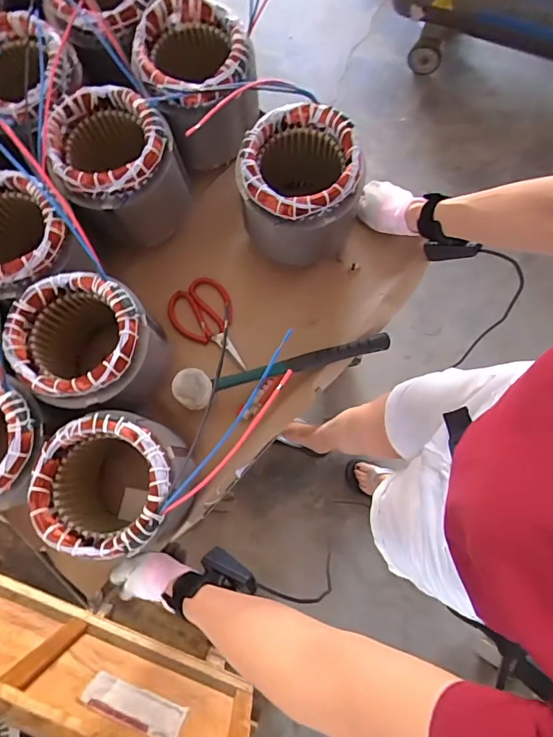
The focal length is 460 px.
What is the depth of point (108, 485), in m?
0.473
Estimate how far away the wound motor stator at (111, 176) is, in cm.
60.3
